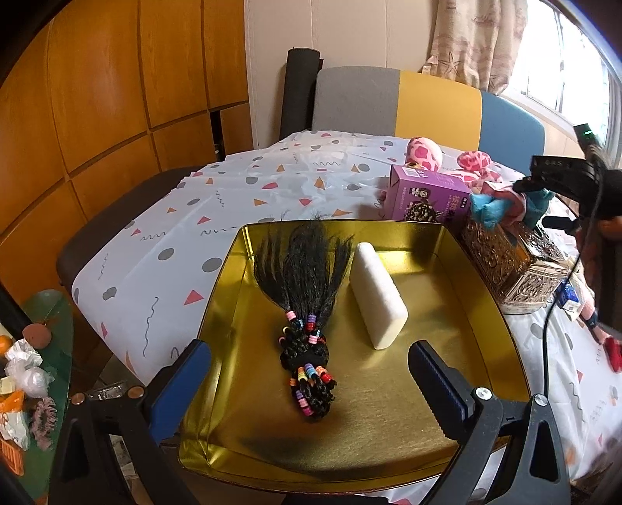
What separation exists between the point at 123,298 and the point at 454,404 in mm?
390

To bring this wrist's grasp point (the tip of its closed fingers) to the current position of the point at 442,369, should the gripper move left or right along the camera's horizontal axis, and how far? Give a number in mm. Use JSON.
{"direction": "right", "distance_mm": 52}

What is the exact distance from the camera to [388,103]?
0.789 metres

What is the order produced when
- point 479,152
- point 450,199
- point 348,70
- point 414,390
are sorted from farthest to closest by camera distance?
point 348,70 > point 479,152 > point 450,199 > point 414,390

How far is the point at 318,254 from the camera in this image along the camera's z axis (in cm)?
21.9

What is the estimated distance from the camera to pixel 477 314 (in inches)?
8.54

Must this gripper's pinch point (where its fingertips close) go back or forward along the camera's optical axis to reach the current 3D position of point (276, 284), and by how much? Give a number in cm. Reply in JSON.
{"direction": "forward", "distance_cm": 7.6}

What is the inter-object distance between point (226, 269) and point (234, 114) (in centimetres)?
127.8

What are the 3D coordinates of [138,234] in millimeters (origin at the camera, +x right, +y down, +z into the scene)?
(-352, -76, 400)

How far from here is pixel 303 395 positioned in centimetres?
15.7

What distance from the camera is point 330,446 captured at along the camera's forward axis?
15.7 centimetres

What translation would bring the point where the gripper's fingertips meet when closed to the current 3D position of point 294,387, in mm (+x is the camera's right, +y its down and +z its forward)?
(-11, 57, 42)

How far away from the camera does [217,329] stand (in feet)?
0.701

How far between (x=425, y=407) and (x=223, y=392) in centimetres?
18.7

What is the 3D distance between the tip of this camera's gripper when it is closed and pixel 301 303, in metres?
0.069

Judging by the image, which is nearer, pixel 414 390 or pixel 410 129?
pixel 414 390

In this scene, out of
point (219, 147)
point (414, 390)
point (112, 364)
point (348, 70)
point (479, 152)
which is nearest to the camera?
point (414, 390)

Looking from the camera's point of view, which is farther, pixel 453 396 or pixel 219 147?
pixel 219 147

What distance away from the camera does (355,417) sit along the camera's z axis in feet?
0.573

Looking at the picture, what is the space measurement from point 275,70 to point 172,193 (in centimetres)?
109.3

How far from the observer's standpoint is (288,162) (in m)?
0.580

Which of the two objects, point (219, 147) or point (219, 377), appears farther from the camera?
point (219, 147)

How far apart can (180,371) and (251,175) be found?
0.542 meters

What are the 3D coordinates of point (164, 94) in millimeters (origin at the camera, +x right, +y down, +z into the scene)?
(-590, -721, 635)

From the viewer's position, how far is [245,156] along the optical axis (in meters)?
0.681

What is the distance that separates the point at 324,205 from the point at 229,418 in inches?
14.32

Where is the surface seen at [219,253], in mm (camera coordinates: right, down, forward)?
(-135, -26, 341)
